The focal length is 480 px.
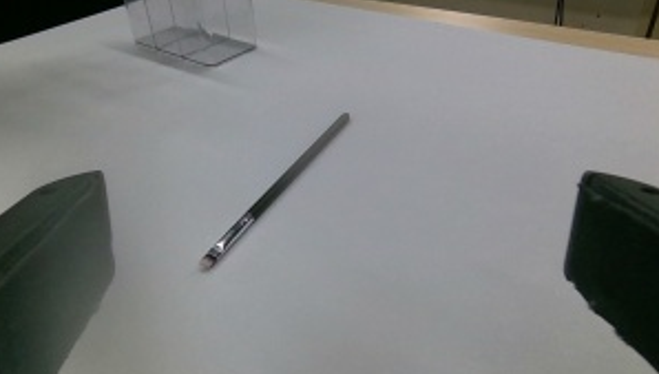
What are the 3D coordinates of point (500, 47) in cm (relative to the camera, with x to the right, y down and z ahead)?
(14.2, -11.7, 40.5)

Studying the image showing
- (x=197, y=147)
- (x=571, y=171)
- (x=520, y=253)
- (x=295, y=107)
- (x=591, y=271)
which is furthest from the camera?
(x=295, y=107)

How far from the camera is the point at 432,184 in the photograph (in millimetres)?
260

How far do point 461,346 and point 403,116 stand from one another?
17.4 cm

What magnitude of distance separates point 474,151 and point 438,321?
0.124 m

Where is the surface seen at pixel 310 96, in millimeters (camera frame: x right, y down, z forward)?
(-14, -67, 353)

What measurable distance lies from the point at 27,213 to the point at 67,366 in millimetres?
147

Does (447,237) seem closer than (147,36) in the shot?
Yes

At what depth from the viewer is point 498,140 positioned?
292mm

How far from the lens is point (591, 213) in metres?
0.087

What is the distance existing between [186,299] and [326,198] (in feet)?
0.291

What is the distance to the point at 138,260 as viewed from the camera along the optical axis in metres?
0.225

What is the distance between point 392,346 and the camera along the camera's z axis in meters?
0.184

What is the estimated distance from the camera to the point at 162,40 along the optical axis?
43.1 cm

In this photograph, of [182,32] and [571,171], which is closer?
[571,171]

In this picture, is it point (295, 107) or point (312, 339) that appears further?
point (295, 107)

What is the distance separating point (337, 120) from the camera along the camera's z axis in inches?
12.31

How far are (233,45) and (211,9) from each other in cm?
4.0

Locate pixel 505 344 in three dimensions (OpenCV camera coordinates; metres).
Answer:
(0.063, 0.057, 0.183)

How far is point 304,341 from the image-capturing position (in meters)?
0.187

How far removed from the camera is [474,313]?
0.639 feet

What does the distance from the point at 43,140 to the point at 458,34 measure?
354mm

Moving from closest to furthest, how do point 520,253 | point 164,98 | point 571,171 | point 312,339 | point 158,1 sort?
point 312,339 → point 520,253 → point 571,171 → point 164,98 → point 158,1
